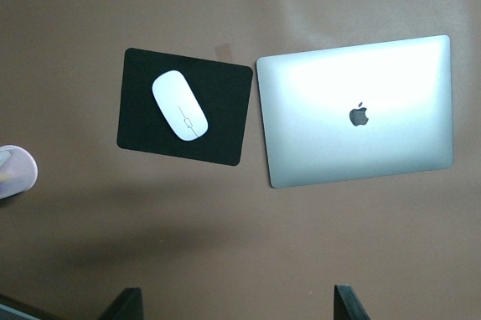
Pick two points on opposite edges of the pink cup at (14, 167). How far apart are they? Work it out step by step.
True size ≈ 8.1 cm
Opposite edges: (14, 146), (14, 194)
Apparent size = 194 - 146 = 48 px
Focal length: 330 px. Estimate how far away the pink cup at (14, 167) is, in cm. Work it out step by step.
Depth = focal length * true size / apparent size = 330 * 8.1 / 48 = 55.7 cm
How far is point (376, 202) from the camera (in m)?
0.552
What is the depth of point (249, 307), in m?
0.587
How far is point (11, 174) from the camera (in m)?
0.519
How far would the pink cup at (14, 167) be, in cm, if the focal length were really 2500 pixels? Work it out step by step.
Depth = focal length * true size / apparent size = 2500 * 8.1 / 48 = 421.9 cm
